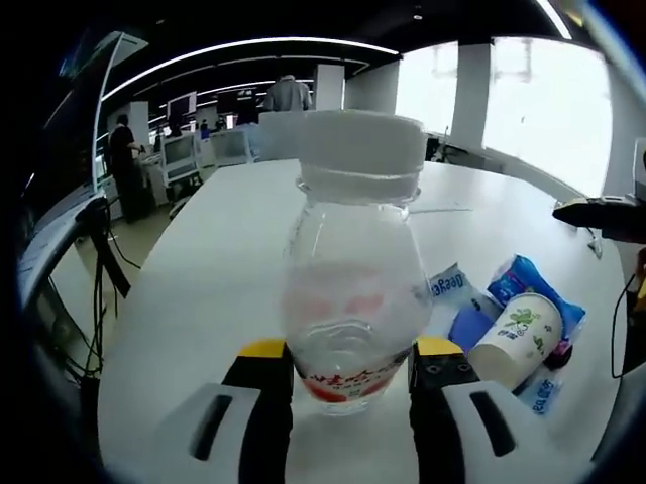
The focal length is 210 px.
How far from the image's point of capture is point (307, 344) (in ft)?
0.233

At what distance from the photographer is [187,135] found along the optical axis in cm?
160.3

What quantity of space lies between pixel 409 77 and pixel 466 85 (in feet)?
5.131

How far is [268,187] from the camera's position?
0.528 m

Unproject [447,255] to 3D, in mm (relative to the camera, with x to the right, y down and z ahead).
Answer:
(163, 11, 308)

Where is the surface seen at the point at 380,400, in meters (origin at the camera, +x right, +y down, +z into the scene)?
(0.029, 0.121, 0.136)

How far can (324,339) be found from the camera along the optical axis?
0.068m

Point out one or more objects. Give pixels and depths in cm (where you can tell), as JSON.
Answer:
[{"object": "white paper cup", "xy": [517, 338], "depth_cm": 10.5}, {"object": "clear plastic bottle", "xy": [353, 292]}, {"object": "white table", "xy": [222, 262], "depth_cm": 26.5}]

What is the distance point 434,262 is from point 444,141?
305.6 centimetres

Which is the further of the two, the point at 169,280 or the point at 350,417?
the point at 169,280

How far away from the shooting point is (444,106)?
2.602 metres

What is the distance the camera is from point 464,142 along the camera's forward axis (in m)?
2.437

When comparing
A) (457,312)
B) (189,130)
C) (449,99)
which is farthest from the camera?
(449,99)

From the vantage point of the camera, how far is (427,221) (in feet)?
1.323

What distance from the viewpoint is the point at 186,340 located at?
6.25 inches

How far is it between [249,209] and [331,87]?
5717 millimetres

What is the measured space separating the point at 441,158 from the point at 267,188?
112.17 inches

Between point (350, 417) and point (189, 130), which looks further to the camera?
point (189, 130)
